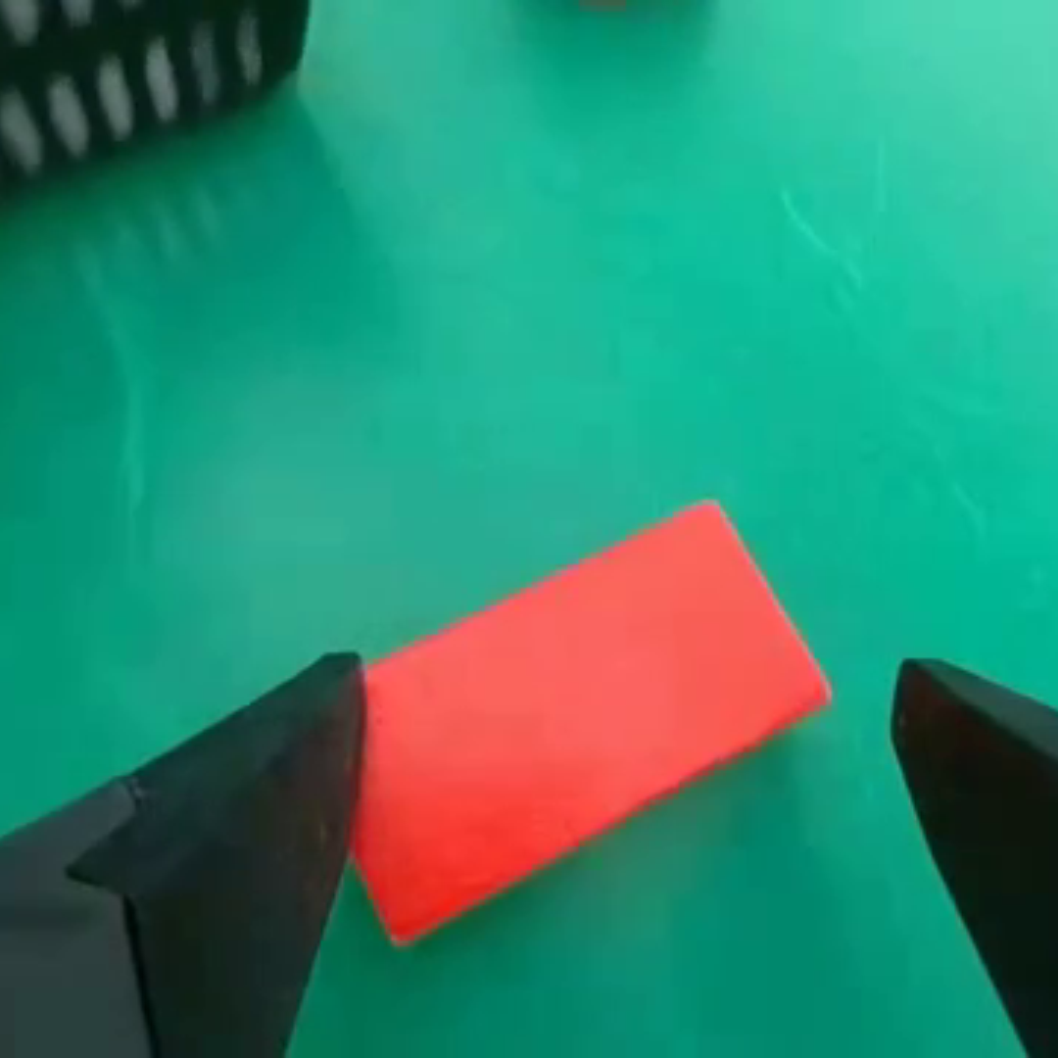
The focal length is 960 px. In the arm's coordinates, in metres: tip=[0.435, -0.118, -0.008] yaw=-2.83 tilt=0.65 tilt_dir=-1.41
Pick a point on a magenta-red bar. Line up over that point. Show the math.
Magenta-red bar: at (577, 715)
Spot straight below the gripper: (627, 696)
Offset right in the image ≈ -0.006 m
Offset up in the image ≈ -0.002 m
Image right, in the arm's axes = (cos(yaw), sin(yaw)) = (cos(-2.83), sin(-2.83)) = (-0.952, -0.307)
Image up, in the arm's axes = (-sin(yaw), cos(yaw)) = (0.307, -0.952)
Move = offset right × image right + offset up × image up = -0.006 × (-0.952, -0.307) + (-0.002) × (0.307, -0.952) = (0.005, 0.004) m
Target = tip + move = (0.435, -0.118) + (0.005, 0.004) = (0.440, -0.114) m
Length of the move = √(0.005² + 0.004²) = 0.006 m
Lined up to begin with (within 0.02 m)? 0.006 < 0.02, so yes
